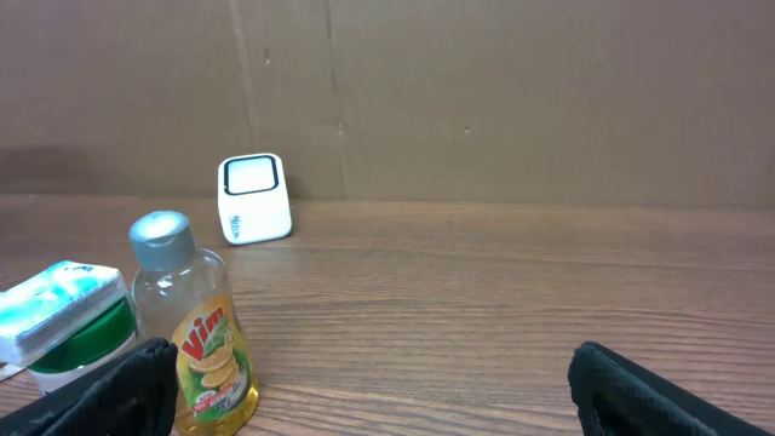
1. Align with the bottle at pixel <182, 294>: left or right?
For the bottle at pixel <182, 294>, it's left.
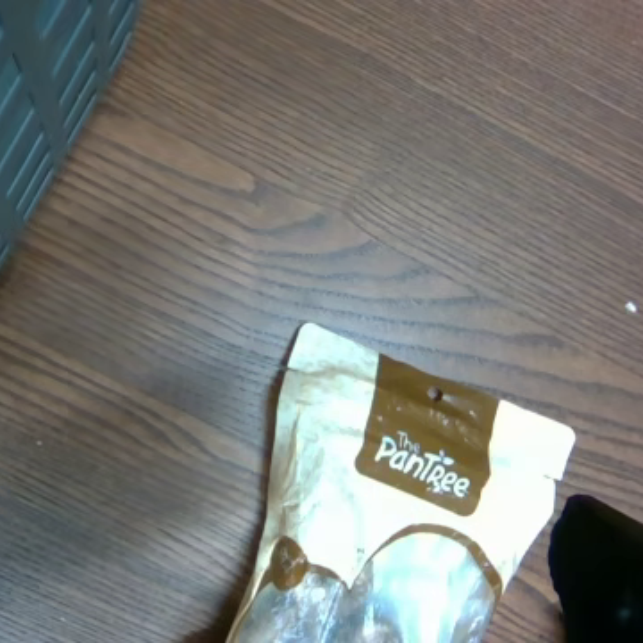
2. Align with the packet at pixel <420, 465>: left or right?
For the packet at pixel <420, 465>, it's right.
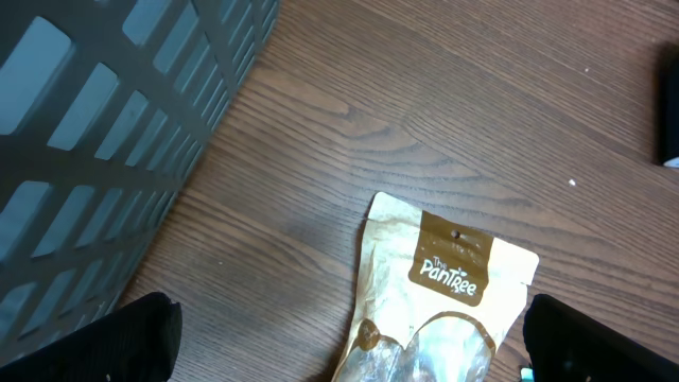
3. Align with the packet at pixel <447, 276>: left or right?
For the packet at pixel <447, 276>, it's right.
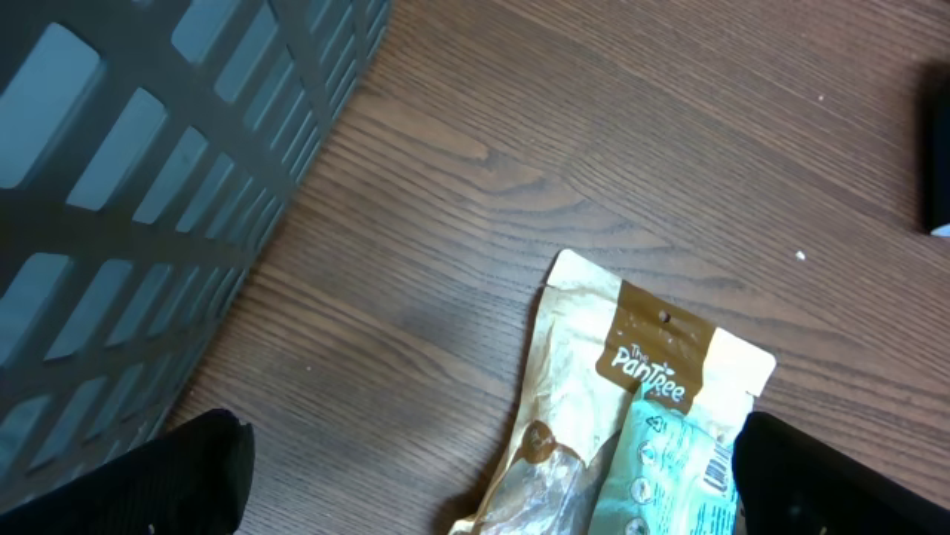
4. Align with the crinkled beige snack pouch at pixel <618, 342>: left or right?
For the crinkled beige snack pouch at pixel <618, 342>, it's right.
